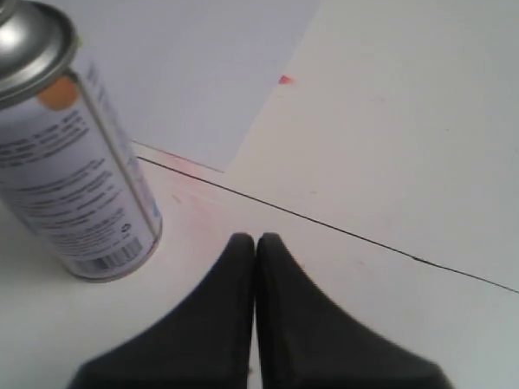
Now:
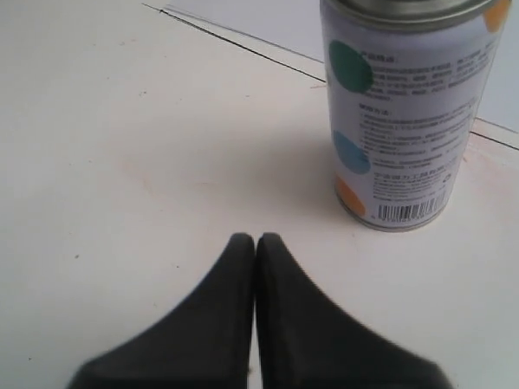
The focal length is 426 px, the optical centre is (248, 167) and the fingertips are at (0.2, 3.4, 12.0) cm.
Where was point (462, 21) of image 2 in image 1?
[11, 104]
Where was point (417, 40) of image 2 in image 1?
out of view
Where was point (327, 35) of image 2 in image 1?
out of view
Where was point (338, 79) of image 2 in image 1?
out of view
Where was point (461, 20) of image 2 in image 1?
[9, 103]
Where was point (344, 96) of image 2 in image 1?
out of view
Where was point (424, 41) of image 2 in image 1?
out of view
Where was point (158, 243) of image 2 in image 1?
out of view
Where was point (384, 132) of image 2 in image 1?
[18, 199]
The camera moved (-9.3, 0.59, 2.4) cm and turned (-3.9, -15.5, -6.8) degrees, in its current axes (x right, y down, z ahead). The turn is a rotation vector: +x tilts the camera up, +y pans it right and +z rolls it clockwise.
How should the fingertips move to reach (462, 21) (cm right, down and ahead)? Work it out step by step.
In image 1: (11, 104)
Lens distortion: small
With the camera's turn undone = (11, 104) rotated by (3.9, 15.5, 6.8) degrees = (152, 63)
Disparity in x = 152 − 462 = -310 px
Pixels from centre = 152 − 248 = -96 px
Depth = (focal length × move right − pixels from centre × move ahead) / disparity = (426 × (-9.3) − (-96) × 2.4) / (-310) = (-3961.8 − (-230.4)) / (-310) = -3731.4 / (-310) = 12.0 cm
Right of the camera = (x − centre x) × depth / focal length = (462 − 248) × 12.0 / 426 = 6.0 cm
Down from the camera = (y − centre y) × depth / focal length = (21 − 167) × 12.0 / 426 = -4.1 cm
Offset = (right, down, depth) − fingertips = (6.0, -4.1, 12.0) − (0.2, 3.4, 12.0) = (5.8, -7.5, 0.0) cm
Between the fingers? no
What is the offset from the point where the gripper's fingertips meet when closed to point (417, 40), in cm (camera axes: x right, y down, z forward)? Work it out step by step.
In image 1: out of view, so can't triangulate
Depth ≈ 12.6 cm
Right of the camera = (x − centre x) × depth / focal length = (417 − 248) × 12.6 / 426 = 5.0 cm
Down from the camera = (y − centre y) × depth / focal length = (40 − 167) × 12.6 / 426 = -3.8 cm
Offset = (right, down, depth) − fingertips = (5.0, -3.8, 12.6) − (0.2, 3.4, 12.0) = (4.8, -7.2, 0.6) cm
Between the fingers? no
